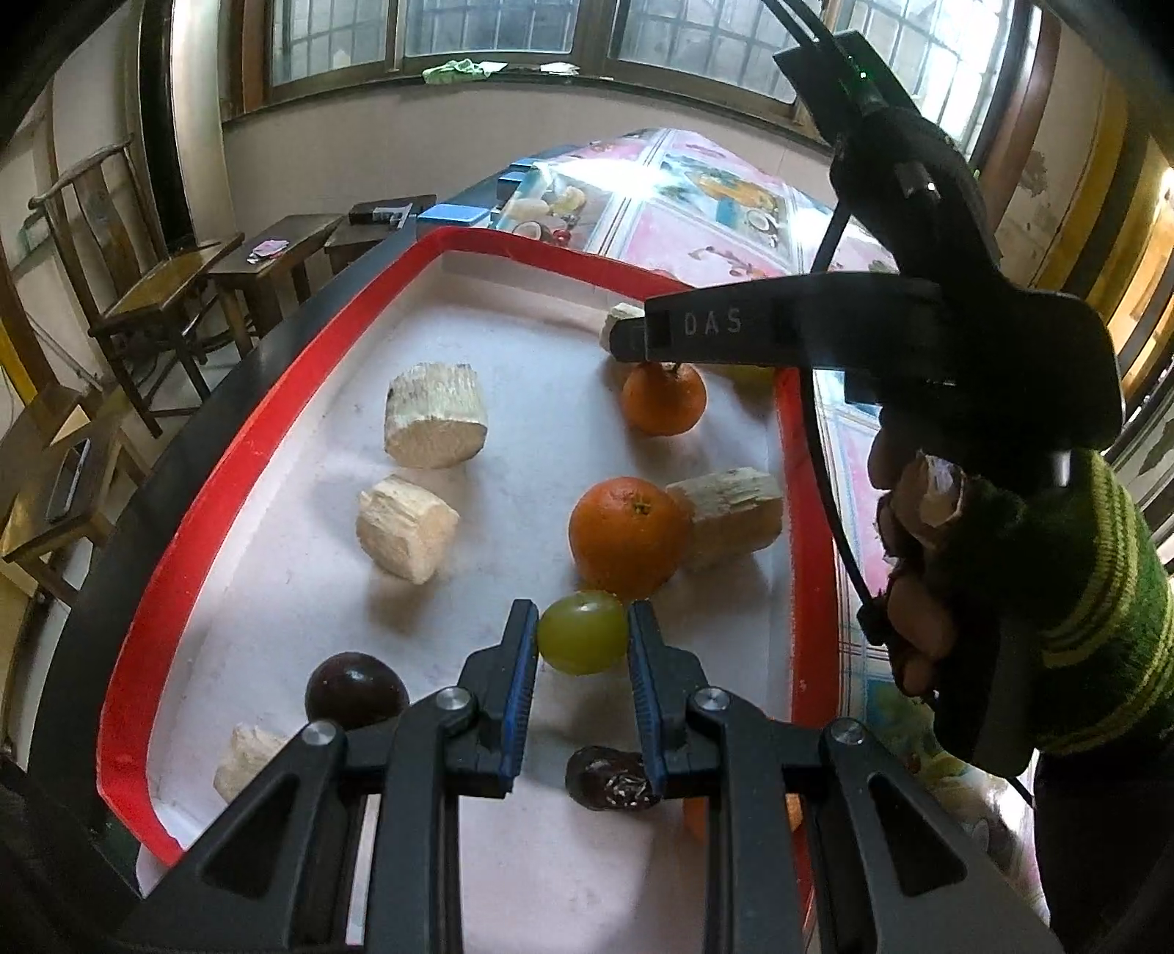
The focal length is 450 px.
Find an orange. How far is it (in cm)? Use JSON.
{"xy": [629, 531], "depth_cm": 12.6}
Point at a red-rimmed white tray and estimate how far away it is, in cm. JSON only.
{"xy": [263, 584], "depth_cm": 12.3}
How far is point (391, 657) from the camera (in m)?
0.121
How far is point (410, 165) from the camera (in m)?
1.047
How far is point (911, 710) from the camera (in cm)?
13.4
